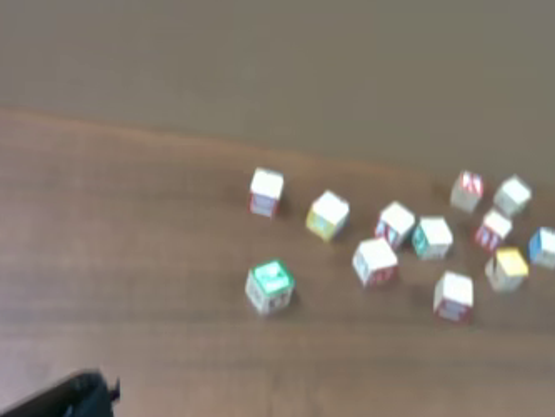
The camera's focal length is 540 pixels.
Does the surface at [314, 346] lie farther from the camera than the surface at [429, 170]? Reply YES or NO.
NO
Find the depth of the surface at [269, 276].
Estimated at 18.8 in.
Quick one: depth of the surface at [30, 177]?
That's 21.7 in.
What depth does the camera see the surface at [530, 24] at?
Around 20.4 in.
